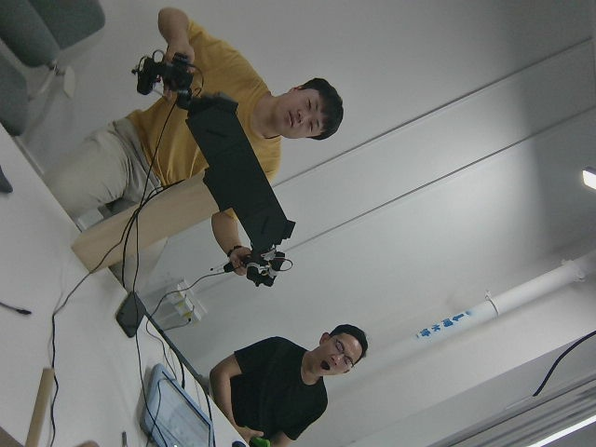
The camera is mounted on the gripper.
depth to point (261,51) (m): 2.27
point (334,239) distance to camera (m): 2.78
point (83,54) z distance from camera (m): 2.15
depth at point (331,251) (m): 2.81
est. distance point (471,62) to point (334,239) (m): 1.31
